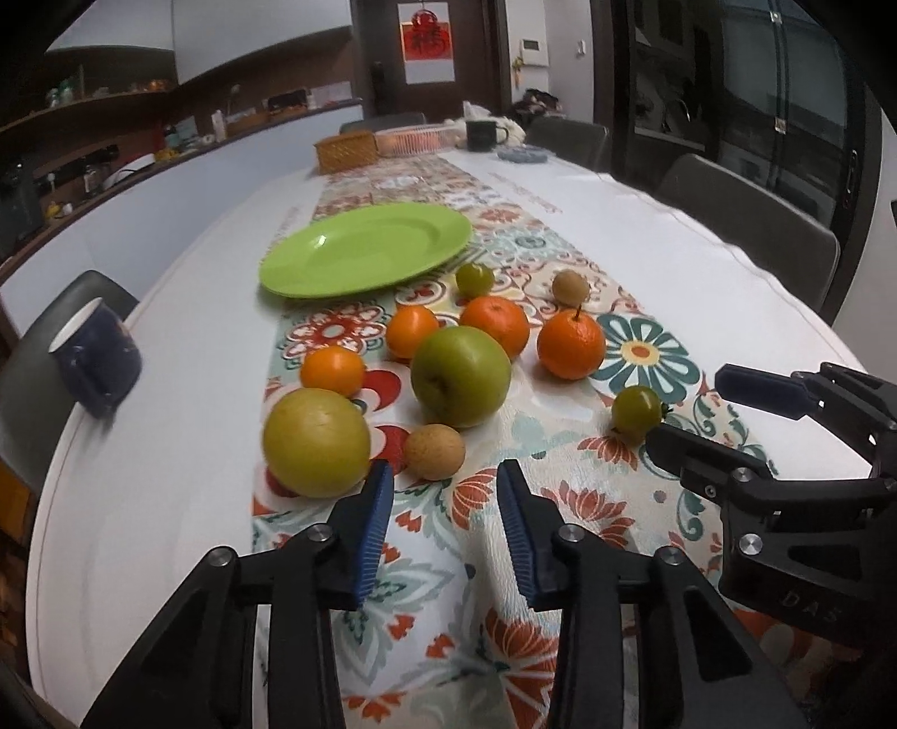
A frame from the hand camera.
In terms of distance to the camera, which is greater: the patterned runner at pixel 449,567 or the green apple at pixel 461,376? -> The green apple.
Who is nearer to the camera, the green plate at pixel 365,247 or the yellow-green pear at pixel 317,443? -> The yellow-green pear.
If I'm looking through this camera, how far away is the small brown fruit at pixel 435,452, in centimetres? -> Roughly 14.6 cm.
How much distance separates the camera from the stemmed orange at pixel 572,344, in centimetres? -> Roughly 17.6 cm.
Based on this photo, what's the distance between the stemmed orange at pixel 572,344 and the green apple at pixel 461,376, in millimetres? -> Roughly 69 mm.
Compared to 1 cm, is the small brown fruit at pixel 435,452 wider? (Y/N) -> Y.
